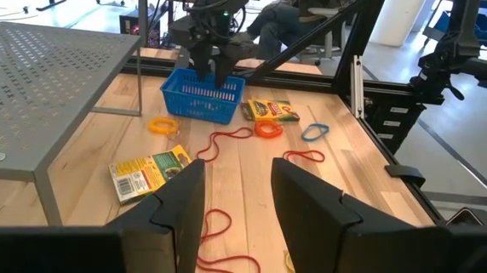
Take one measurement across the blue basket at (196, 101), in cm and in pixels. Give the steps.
Physical span ~ 15.4 cm
Opposite edges: (161, 87), (239, 102)
Span in the image = sqrt((239 - 161)**2 + (102 - 87)**2) = 79 px
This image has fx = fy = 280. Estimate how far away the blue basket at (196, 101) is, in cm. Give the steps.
Distance from the camera = focal length * physical span / span in the image = 280 * 15.4 / 79 = 54.6 cm
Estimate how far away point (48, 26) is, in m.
0.445
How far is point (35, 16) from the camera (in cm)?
336.5
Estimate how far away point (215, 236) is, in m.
0.337
